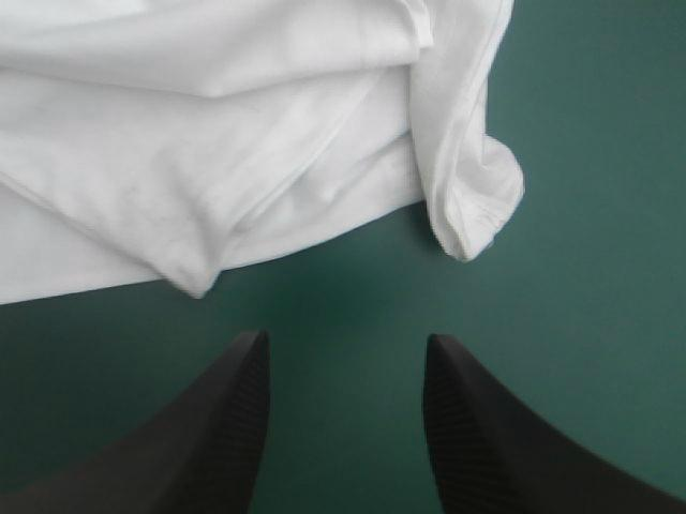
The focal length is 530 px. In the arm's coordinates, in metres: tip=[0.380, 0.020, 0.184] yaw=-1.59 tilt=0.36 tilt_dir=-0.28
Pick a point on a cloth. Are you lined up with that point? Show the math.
Cloth: pixel (189, 139)
Where the gripper would land: (321, 307)
Gap right in the picture: about -0.055 m
Gap up in the picture: about 0.067 m
Picture right, in the arm's axes = (cos(yaw), sin(yaw)) = (cos(-1.59), sin(-1.59)) = (-0.019, -1.000)
Picture up, in the arm's axes = (-sin(yaw), cos(yaw)) = (1.000, -0.019)
Move = gap right * picture right + gap up * picture up = -0.055 * (-0.019, -1.000) + 0.067 * (1.000, -0.019) = (0.068, 0.054) m
Target = tip + move = (0.380, 0.020) + (0.068, 0.054) = (0.448, 0.074) m
Length of the move = sqrt(0.068^2 + 0.054^2) = 0.087 m
Lined up (within 0.02 m)? 0.087 >= 0.02, so no
